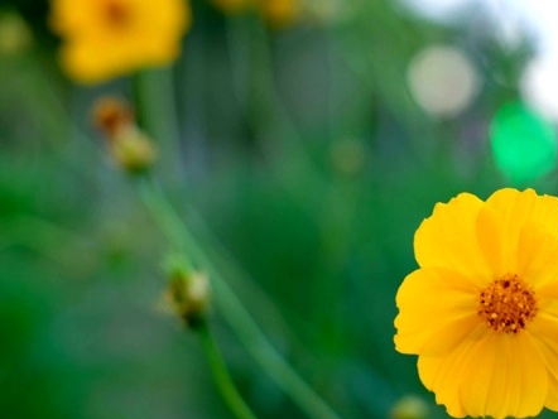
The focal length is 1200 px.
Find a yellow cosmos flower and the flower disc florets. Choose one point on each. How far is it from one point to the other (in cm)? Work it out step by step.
Yellow cosmos flower: at (498, 308), depth ≈ 26.1 cm
Flower disc florets: at (508, 304), depth ≈ 26.1 cm
Gap in the image plane ≈ 0.2 cm
Depth gap = 26.1 − 26.1 = 0.0 cm
Straight-line distance = √(gap in the image plane² + depth gap²) = √(0.2² + 0.0²) = 0.2 cm
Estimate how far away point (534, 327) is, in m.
0.26
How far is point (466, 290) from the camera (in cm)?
26.2
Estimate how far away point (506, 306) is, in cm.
26.2
